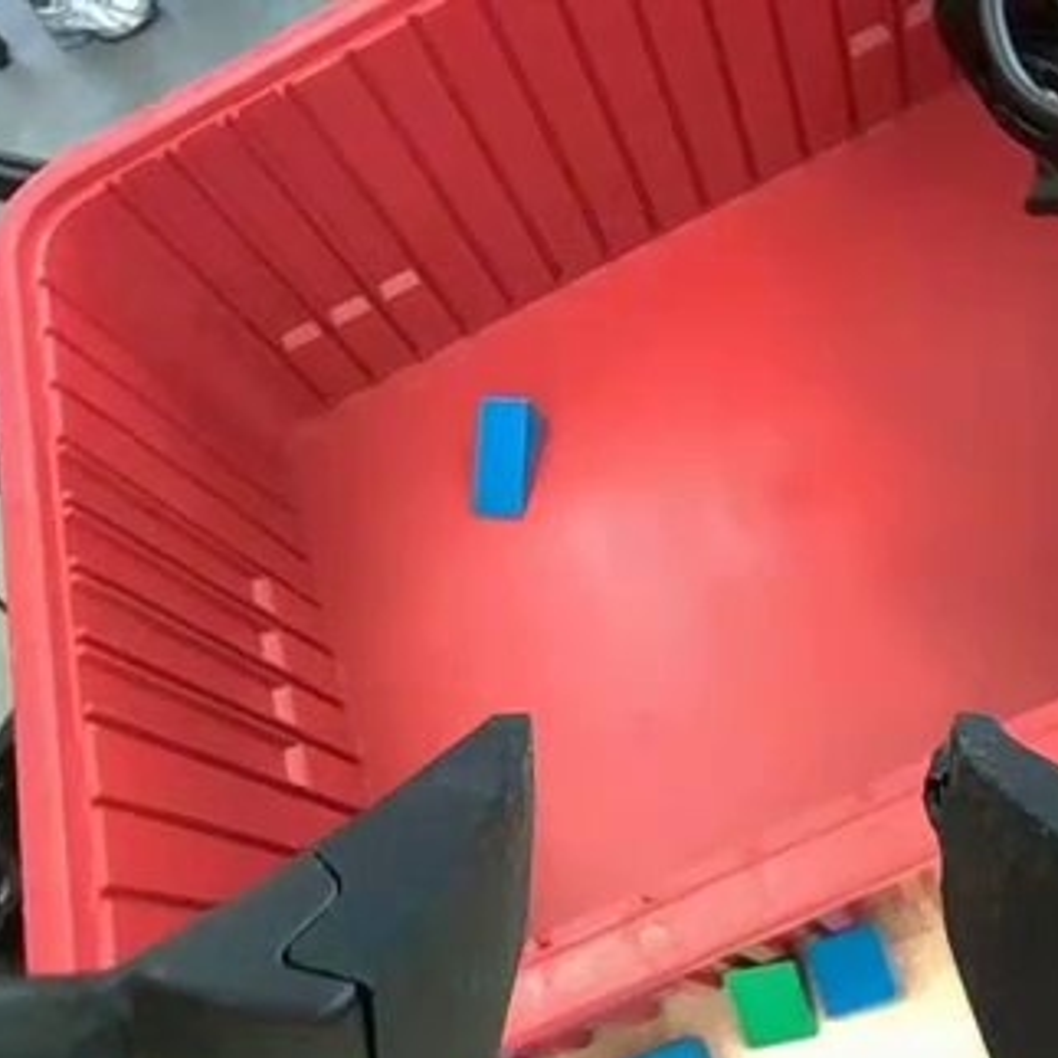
(1) Which side of the blue block at <850, 954> would you tap to send it away from the middle of the picture, right or left?
Solution: left
(2) If a curtain were drawn across the photo starting from the left edge, would the green block at <764, 987> be hidden before the centre is?
Solution: no
(3) If you covered the left half of this photo with your hand, would most of the green block at <764, 987> still be visible?
Solution: yes
